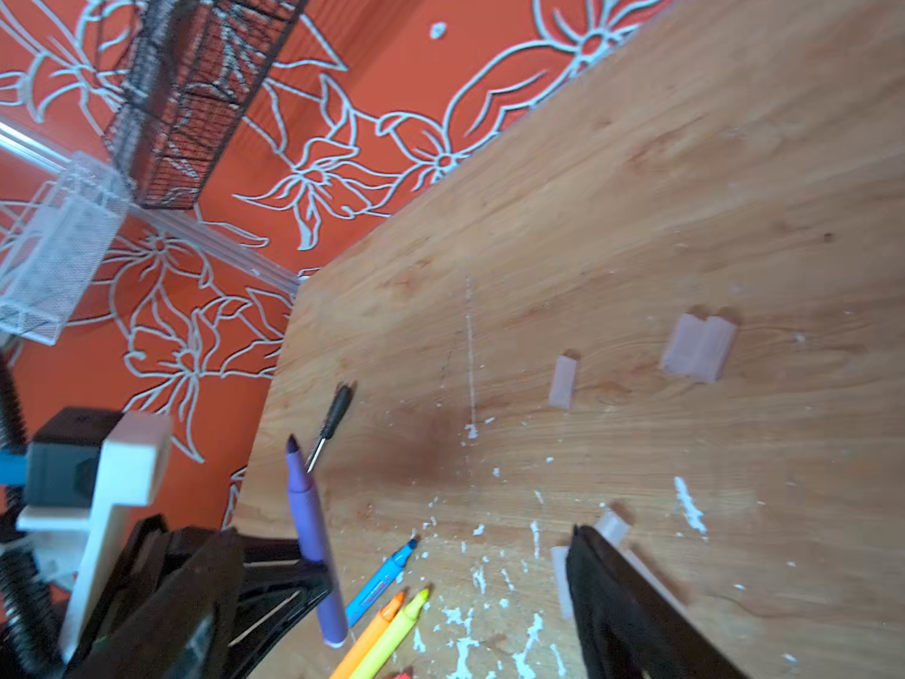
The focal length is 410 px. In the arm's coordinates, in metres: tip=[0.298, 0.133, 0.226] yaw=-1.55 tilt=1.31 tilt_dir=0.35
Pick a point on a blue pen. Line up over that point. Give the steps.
Blue pen: at (397, 561)
Going straight down, the gripper lands at: (728, 609)
Gap right in the picture ≈ -0.245 m
Gap up in the picture ≈ 0.052 m
Picture right, in the arm's axes = (cos(yaw), sin(yaw)) = (cos(-1.55), sin(-1.55)) = (0.021, -1.000)
Picture up, in the arm's axes = (-sin(yaw), cos(yaw)) = (1.000, 0.021)
Move = gap right · picture right + gap up · picture up = -0.245 · (0.021, -1.000) + 0.052 · (1.000, 0.021) = (0.047, 0.246) m
Goal = tip + move = (0.298, 0.133) + (0.047, 0.246) = (0.345, 0.379) m
Length of the move = √(0.047² + 0.246²) = 0.250 m
Lined up before the move (within 0.02 m)? 0.250 ≥ 0.02, so no
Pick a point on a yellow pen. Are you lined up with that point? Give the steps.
Yellow pen: at (405, 621)
Going straight down, the gripper lands at: (728, 609)
Gap right in the picture ≈ -0.235 m
Gap up in the picture ≈ 0.009 m (measured in the arm's xy plane; from this camera angle, the point appears below the landing spot)
Picture right, in the arm's axes = (cos(yaw), sin(yaw)) = (cos(-1.55), sin(-1.55)) = (0.021, -1.000)
Picture up, in the arm's axes = (-sin(yaw), cos(yaw)) = (1.000, 0.021)
Move = gap right · picture right + gap up · picture up = -0.235 · (0.021, -1.000) + 0.009 · (1.000, 0.021) = (0.004, 0.235) m
Goal = tip + move = (0.298, 0.133) + (0.004, 0.235) = (0.302, 0.368) m
Length of the move = √(0.004² + 0.235²) = 0.235 m
Lined up (within 0.02 m)? 0.235 ≥ 0.02, so no
